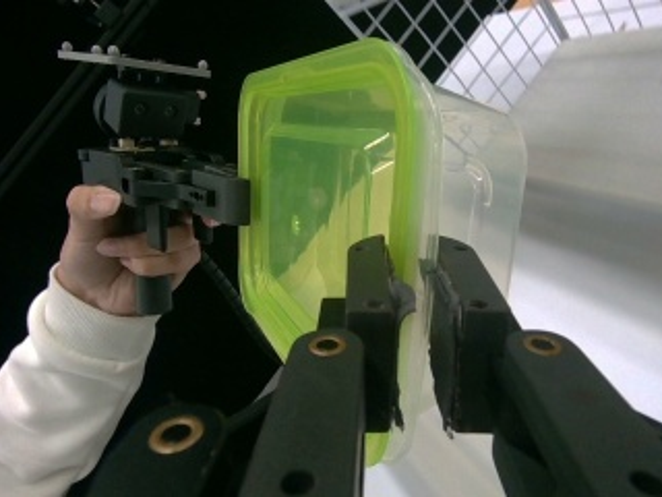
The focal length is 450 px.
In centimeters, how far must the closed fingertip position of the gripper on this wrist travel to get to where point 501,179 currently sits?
5.5

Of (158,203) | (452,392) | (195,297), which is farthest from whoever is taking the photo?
(195,297)

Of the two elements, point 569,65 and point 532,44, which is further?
point 532,44

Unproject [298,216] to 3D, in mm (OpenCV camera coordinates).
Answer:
(-14, -14, 204)

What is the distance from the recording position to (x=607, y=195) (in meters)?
0.297

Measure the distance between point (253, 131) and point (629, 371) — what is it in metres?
0.232

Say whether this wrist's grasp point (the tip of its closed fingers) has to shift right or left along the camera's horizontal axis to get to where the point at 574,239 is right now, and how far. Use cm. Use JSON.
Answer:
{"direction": "right", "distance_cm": 15.1}

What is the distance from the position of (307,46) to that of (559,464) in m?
1.179

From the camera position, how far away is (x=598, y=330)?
254mm

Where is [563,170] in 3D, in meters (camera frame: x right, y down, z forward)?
(0.174, -0.058, 0.322)

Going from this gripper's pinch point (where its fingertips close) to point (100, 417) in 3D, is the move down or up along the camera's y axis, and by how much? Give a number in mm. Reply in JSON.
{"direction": "down", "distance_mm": 136}

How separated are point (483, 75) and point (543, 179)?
0.213 metres

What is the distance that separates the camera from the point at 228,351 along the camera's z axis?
4.394 ft

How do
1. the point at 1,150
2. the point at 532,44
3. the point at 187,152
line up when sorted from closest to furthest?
the point at 187,152 → the point at 532,44 → the point at 1,150

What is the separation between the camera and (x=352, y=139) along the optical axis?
17.2 centimetres

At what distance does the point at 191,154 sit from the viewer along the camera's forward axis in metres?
0.308

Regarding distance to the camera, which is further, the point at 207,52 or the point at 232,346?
the point at 232,346

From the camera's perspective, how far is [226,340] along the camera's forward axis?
1327 millimetres

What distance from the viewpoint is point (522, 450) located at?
0.064m

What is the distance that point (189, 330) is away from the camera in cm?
128.3

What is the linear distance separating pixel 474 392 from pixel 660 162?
0.275 m

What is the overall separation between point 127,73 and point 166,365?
1145 mm

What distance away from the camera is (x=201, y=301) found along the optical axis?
1.268 m

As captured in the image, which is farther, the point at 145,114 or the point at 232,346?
the point at 232,346

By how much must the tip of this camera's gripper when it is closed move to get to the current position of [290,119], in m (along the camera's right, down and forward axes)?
(-0.036, -0.062, 0.085)

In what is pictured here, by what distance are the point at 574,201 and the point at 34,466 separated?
0.476m

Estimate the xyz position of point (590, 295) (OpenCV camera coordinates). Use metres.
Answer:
(0.164, 0.029, 0.270)
